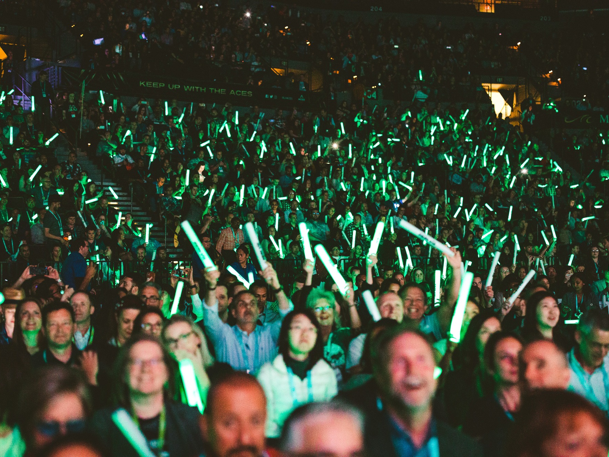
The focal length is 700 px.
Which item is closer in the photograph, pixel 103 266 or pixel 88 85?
pixel 103 266

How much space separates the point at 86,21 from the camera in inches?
771

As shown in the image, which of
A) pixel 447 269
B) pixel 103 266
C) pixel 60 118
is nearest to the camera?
pixel 103 266

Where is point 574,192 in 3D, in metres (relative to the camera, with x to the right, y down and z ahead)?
(7.38, -0.98, 19.03)

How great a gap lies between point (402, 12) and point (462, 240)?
17.6 m

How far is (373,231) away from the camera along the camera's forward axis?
14.7 m

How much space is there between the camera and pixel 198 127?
1735 centimetres

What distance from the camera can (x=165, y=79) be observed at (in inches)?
764

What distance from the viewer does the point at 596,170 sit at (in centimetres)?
2152

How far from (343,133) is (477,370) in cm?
1540

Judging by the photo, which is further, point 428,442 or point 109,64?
point 109,64

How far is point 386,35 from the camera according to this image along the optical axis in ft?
87.5

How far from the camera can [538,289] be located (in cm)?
665

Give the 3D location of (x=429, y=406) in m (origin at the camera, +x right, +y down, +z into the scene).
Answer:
(0.55, 0.78, 3.06)

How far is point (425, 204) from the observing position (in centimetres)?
1634

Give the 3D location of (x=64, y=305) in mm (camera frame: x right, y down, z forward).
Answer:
(-1751, 562, 5149)

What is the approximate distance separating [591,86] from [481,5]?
786cm

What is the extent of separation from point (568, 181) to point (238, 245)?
11580 mm

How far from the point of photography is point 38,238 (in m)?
11.6

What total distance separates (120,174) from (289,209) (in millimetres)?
3718

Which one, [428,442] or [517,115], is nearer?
[428,442]

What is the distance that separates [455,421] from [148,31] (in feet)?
60.2

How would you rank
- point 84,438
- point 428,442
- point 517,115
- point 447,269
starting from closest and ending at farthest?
point 84,438 → point 428,442 → point 447,269 → point 517,115
